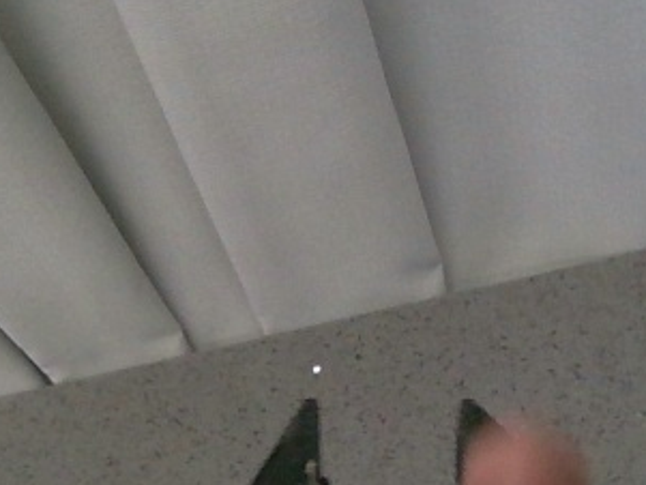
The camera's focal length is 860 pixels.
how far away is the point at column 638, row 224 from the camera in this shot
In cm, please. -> Roughly 41.9 centimeters from the viewpoint.
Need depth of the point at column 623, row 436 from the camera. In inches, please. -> Estimated at 14.4 inches.
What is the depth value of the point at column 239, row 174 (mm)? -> Estimated at 365 millimeters.
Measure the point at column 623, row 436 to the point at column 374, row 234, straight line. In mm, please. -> It comes to 141 millimeters.
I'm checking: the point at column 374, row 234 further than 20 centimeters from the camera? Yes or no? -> Yes.
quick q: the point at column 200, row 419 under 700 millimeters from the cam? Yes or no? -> Yes.
